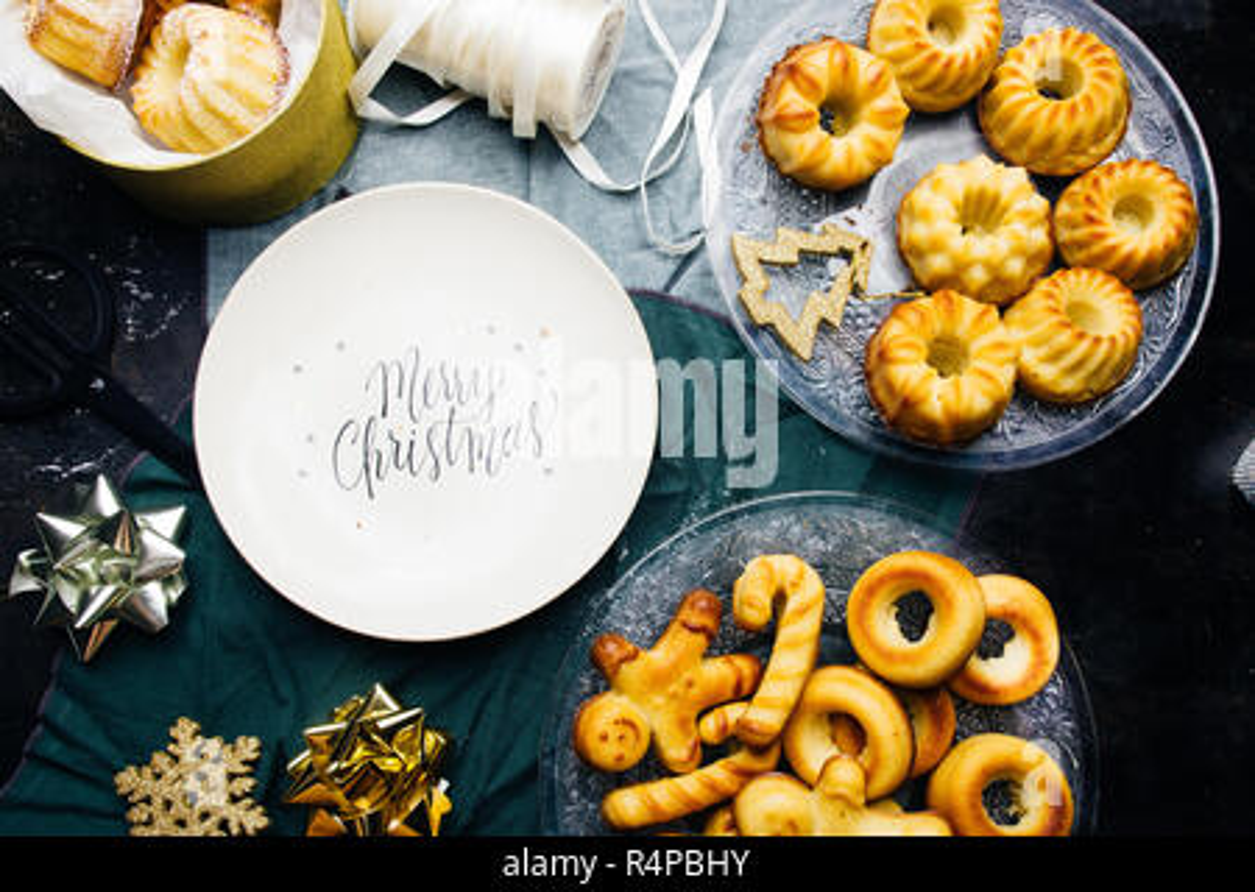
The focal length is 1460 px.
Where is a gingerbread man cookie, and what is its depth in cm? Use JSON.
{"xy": [659, 692], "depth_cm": 64.7}
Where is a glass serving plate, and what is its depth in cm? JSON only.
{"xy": [838, 567], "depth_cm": 67.7}
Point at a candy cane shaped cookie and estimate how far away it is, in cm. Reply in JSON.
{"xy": [787, 636], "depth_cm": 64.4}
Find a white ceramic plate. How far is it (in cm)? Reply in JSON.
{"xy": [425, 413], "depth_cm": 68.9}
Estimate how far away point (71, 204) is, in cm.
70.9
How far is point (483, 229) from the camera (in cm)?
68.6
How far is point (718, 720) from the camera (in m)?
0.647
